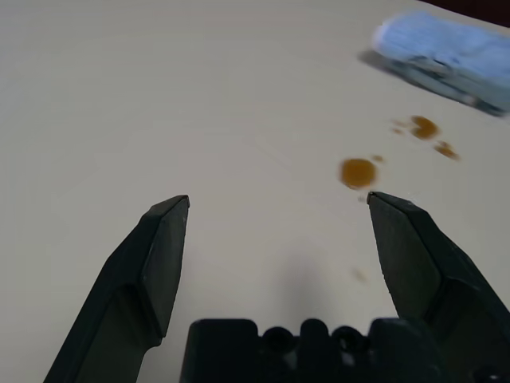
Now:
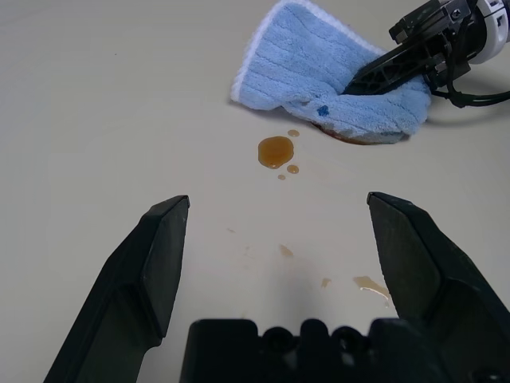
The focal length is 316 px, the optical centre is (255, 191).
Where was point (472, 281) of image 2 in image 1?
on the gripper
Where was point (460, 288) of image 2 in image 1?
on the gripper
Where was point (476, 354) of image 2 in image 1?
on the gripper
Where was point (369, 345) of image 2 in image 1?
on the gripper
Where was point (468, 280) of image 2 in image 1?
on the gripper
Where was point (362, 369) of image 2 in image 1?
on the gripper
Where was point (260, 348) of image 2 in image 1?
on the gripper
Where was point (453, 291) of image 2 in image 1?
on the gripper
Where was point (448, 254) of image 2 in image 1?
on the gripper
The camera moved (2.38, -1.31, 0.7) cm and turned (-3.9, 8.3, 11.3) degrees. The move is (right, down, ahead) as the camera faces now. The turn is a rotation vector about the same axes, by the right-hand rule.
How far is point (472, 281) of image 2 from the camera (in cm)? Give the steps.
Match in image 1: it moves with the camera, so can't triangulate
Estimated depth ≈ 7.1 cm
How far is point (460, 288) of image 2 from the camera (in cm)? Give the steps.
Match in image 1: it moves with the camera, so can't triangulate
Estimated depth ≈ 7.2 cm
